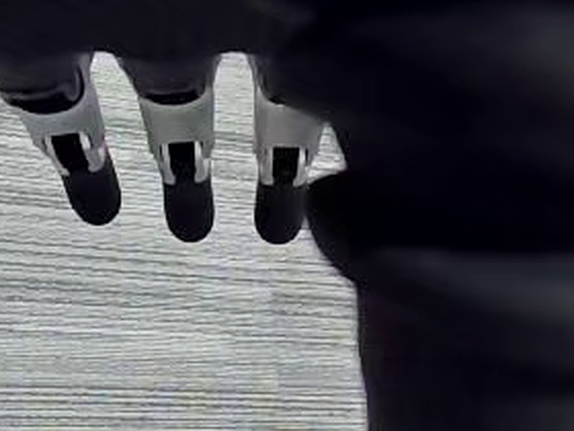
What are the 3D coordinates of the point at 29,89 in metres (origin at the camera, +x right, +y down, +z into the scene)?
(-0.047, -0.023, 0.115)

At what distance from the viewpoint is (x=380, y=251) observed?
66 millimetres

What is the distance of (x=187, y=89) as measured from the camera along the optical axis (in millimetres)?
137

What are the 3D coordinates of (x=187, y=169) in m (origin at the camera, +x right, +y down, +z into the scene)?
(-0.028, -0.012, 0.173)

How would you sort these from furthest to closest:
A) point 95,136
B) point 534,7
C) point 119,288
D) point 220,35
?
point 119,288
point 95,136
point 220,35
point 534,7

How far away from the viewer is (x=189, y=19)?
7.9 cm

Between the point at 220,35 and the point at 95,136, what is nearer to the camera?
the point at 220,35

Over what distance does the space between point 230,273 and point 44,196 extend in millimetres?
214

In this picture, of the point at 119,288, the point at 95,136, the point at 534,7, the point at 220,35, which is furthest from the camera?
the point at 119,288

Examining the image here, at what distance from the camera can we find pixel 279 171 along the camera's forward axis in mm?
164

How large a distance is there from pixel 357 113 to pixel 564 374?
3.2 centimetres

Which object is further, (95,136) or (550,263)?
(95,136)

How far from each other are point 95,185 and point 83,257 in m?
0.479

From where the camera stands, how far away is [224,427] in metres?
0.565

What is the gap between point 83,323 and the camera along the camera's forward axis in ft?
1.885

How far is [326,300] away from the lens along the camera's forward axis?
68.9cm

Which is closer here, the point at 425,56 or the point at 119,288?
the point at 425,56

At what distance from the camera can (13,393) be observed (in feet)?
1.691

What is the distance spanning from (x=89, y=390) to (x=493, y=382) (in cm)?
53.7

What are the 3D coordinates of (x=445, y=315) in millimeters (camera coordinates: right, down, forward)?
(16, 10, 64)

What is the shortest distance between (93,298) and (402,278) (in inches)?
22.45

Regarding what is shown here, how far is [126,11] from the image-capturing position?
7.8 cm

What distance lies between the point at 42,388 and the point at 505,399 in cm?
54.1
